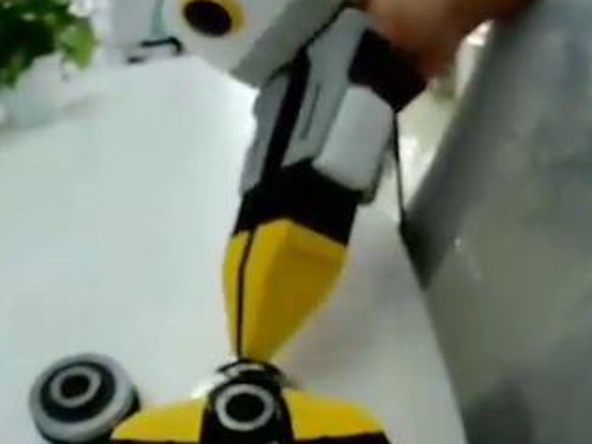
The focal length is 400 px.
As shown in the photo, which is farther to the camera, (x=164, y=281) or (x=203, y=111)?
(x=203, y=111)

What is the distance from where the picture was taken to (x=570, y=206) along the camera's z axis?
16.7 centimetres

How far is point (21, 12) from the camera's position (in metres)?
0.523

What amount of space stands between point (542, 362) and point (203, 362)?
157mm

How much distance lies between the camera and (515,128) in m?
0.210

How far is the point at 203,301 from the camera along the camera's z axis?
7.97 inches

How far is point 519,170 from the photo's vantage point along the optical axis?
0.204 m

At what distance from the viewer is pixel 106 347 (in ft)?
0.555

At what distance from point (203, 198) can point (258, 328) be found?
0.668 feet

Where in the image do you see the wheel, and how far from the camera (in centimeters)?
(245, 411), 12.4 centimeters

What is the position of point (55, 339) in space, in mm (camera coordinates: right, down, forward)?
(-120, 61, 169)

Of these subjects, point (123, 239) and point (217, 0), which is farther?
point (123, 239)

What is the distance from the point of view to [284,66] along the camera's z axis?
17.6cm

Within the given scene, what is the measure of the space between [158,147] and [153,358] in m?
0.326

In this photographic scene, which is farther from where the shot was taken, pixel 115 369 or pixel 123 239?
pixel 123 239

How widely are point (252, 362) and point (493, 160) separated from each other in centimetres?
18.5

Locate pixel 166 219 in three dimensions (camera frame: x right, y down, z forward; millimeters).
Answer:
(-95, -2, 284)

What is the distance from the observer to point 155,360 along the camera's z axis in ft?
0.541
